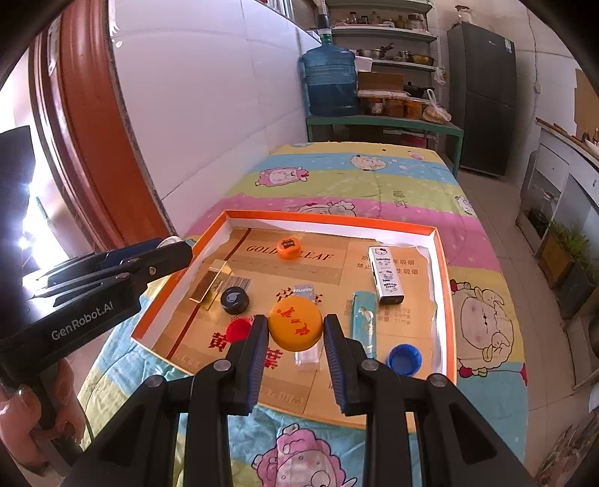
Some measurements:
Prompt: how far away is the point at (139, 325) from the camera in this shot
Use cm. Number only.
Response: 20.0

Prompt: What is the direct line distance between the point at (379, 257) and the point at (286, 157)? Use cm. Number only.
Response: 44.8

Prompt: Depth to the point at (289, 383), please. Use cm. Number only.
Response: 17.8

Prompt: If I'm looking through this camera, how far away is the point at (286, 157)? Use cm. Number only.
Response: 58.1

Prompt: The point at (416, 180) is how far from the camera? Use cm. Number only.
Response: 41.2

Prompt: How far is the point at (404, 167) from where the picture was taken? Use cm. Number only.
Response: 46.7

